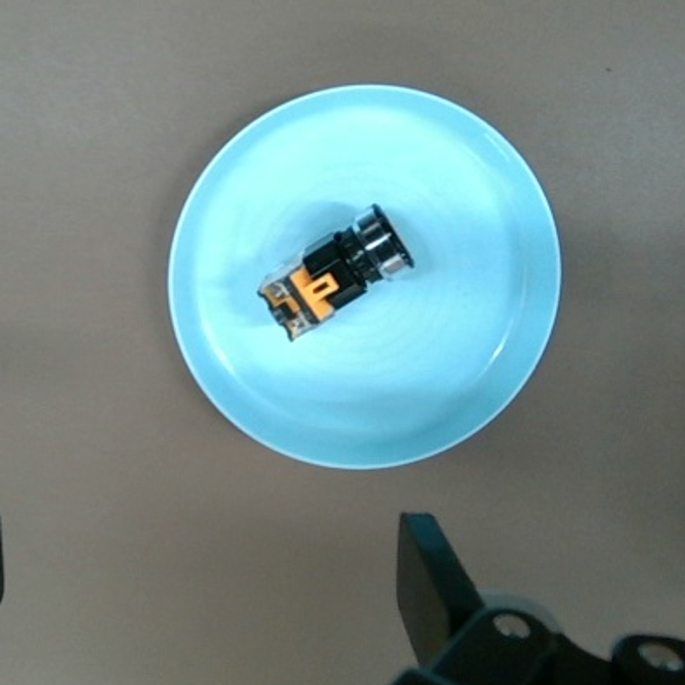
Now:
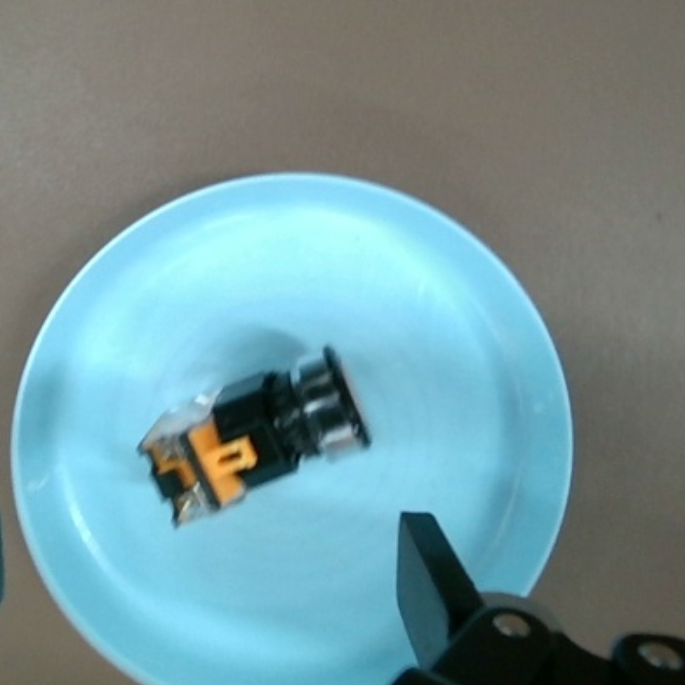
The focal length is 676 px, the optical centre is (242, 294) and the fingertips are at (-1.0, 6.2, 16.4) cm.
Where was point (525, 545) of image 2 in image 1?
[535, 324]
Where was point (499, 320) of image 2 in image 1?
[498, 170]
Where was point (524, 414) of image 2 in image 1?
[523, 235]
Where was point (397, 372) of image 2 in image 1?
[427, 218]
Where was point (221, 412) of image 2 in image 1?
[309, 260]
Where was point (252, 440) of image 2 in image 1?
[333, 274]
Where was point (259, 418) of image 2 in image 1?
[336, 258]
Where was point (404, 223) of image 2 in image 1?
[418, 109]
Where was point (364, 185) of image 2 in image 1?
[385, 87]
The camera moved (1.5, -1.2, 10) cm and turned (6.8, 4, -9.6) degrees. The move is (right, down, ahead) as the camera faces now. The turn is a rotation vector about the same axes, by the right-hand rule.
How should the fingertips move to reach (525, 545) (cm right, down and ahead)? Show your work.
Match in image 1: (535, 324)
Lens distortion: small
Without the rotation = (535, 324) rotated by (-6.8, -4, 9.6) degrees = (469, 447)
Disparity in y = 447 - 545 = -98 px
Pixels from centre = 447 - 294 = 153 px
Depth = (focal length × move down - pixels from centre × move ahead) / disparity = (676 × (-1.2) - 153 × 10) / (-98) = (-811.2 - 1530) / (-98) = -2341.2 / (-98) = 23.9 cm
Right of the camera ≈ 10.1 cm
Down from the camera ≈ 9.0 cm
From the fingertips = (right, down, depth) - fingertips = (10.1, 9.0, 23.9) - (-1.0, 6.2, 16.4) = (11.1, 2.8, 7.5) cm
Is that point where the fingertips would close? no
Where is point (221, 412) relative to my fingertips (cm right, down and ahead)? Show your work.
Match in image 1: (309, 260)
Lens distortion: small
Without the rotation = (309, 260) rotated by (-6.8, -4, 9.6) degrees = (260, 348)
Disparity in y = 348 - 412 = -64 px
Pixels from centre = 348 - 294 = 54 px
Depth = (focal length × move down - pixels from centre × move ahead) / disparity = (676 × (-1.2) - 54 × 10) / (-64) = (-811.2 - 540) / (-64) = -1351.2 / (-64) = 21.1 cm
Right of the camera = (x - centre x) × depth / focal length = (221 - 242) × 21.1 / 676 = -0.7 cm
Down from the camera = (y - centre y) × depth / focal length = (412 - 294) × 21.1 / 676 = 3.7 cm
From the fingertips = (right, down, depth) - fingertips = (-0.7, 3.7, 21.1) - (-1.0, 6.2, 16.4) = (0.3, -2.5, 4.7) cm
Is that point where the fingertips would close? no
